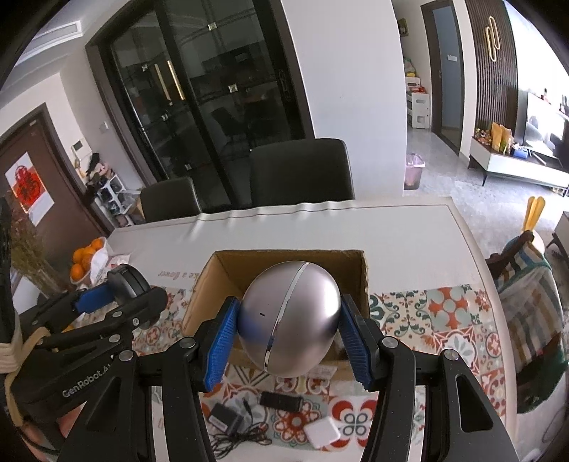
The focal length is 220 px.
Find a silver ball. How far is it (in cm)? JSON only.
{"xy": [289, 311], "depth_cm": 9.5}
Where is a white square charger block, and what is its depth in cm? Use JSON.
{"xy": [323, 432], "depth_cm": 22.3}
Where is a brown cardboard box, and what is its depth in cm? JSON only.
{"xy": [230, 272], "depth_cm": 37.0}
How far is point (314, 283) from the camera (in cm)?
10.2
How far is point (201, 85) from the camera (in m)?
1.128
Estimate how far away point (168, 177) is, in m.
1.805
